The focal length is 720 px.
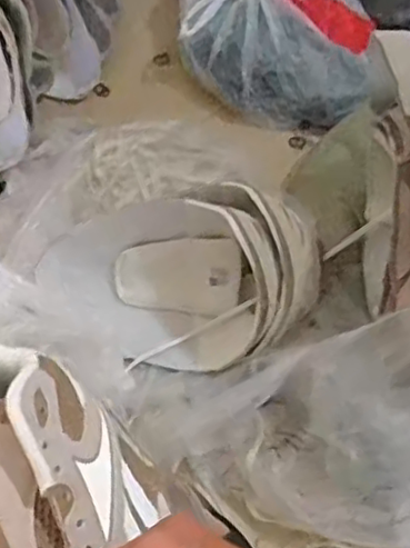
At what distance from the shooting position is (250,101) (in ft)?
3.067

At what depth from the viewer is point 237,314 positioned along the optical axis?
0.746 metres

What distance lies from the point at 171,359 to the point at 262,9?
464 millimetres

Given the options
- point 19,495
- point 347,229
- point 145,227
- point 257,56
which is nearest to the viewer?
point 19,495

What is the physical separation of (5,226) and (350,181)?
394 mm

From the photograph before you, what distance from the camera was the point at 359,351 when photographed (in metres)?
0.685

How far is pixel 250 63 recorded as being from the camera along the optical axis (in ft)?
3.031

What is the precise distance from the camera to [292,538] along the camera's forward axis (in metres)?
0.694

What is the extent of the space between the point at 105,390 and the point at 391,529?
29.9 cm

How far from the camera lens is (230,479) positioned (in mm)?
710

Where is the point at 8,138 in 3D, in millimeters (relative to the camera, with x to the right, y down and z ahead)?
(-234, -160, 864)

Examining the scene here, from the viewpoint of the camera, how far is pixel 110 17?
98.0 cm

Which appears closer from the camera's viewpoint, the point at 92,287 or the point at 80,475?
the point at 80,475

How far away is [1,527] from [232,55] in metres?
0.736

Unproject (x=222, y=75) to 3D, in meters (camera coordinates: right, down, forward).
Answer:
(0.021, -0.247, 0.929)

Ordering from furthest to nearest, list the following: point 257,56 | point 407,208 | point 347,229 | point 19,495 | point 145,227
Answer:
1. point 257,56
2. point 347,229
3. point 145,227
4. point 407,208
5. point 19,495

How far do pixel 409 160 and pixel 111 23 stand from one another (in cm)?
49.0

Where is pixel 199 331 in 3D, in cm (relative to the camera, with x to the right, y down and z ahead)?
(-0.6, 6.2, 76.2)

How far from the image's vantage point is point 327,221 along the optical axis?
84.9 cm

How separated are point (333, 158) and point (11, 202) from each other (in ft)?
1.235

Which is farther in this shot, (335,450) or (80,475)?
(335,450)

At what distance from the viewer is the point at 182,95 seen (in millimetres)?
976

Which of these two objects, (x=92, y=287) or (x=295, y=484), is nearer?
(x=295, y=484)
